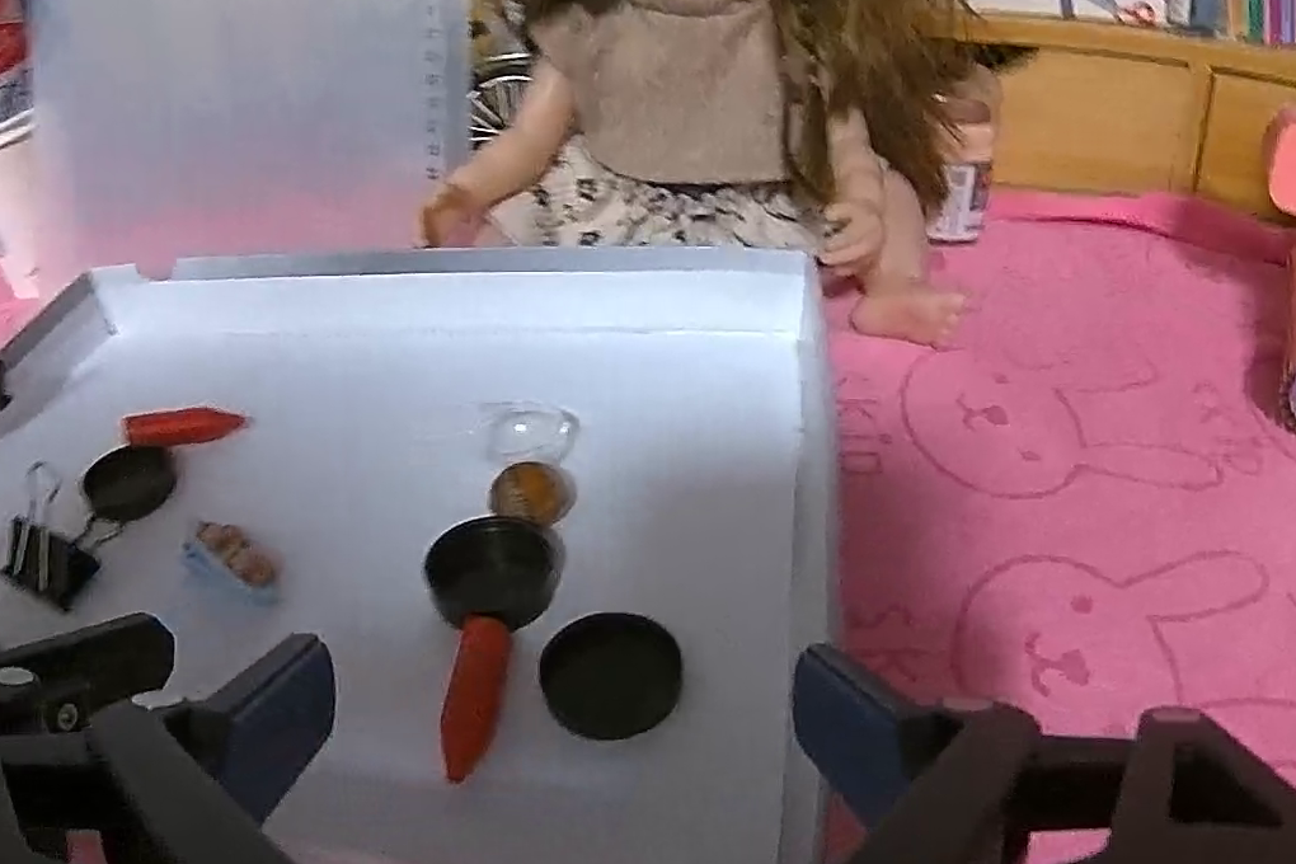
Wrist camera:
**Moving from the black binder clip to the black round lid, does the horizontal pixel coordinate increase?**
yes

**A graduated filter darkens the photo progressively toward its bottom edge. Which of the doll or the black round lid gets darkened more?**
the black round lid

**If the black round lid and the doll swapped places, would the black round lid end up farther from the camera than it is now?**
yes

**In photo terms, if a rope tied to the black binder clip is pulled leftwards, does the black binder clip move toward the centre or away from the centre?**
away from the centre

